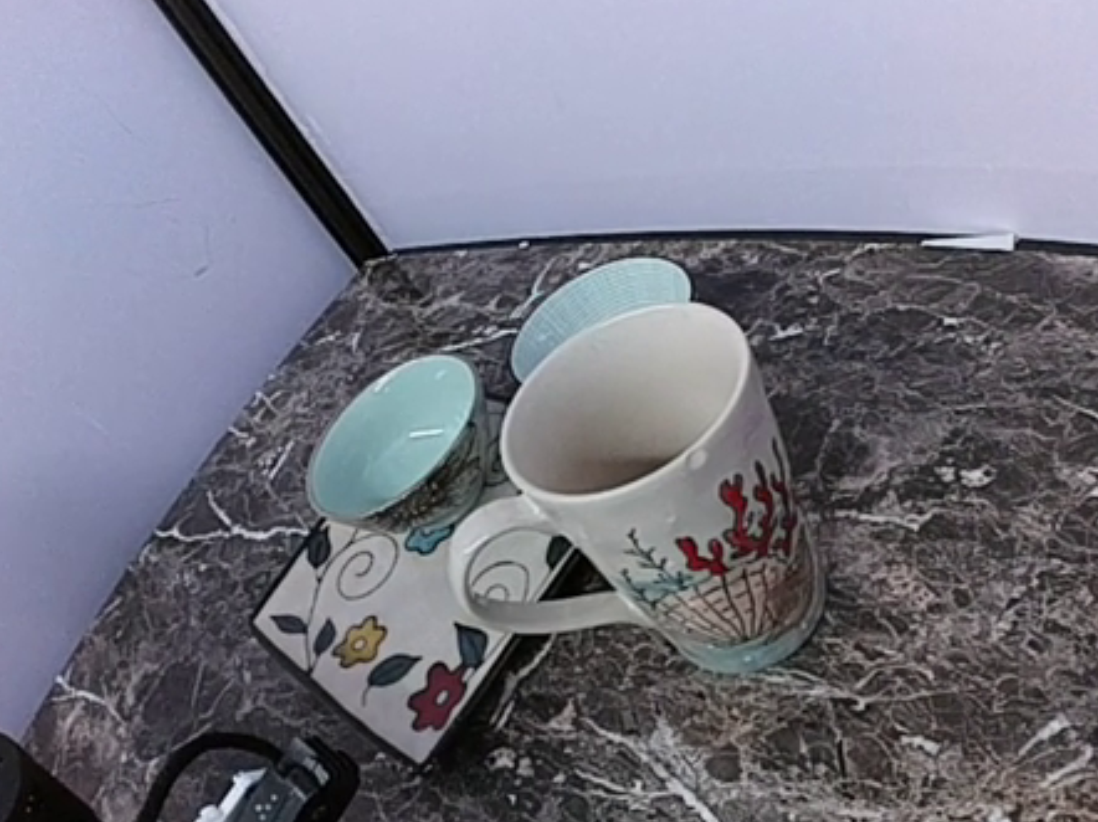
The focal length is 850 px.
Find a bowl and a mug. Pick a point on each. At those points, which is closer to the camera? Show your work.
Bowl: pixel (398, 438), depth ≈ 49.8 cm
Mug: pixel (642, 443), depth ≈ 34.5 cm
Comparison: 34.5 < 49.8
Answer: mug
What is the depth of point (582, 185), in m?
0.636
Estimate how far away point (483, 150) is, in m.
0.651
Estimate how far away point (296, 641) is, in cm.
47.5
